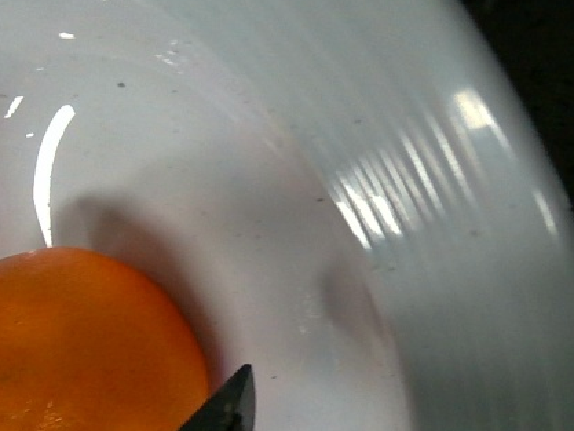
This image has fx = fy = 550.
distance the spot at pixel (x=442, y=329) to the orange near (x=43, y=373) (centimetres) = 9
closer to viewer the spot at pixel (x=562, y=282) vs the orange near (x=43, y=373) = spot at pixel (x=562, y=282)
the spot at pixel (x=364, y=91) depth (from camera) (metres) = 0.07
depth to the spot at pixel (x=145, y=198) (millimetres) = 134
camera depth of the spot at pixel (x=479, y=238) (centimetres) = 6
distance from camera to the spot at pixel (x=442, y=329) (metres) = 0.07
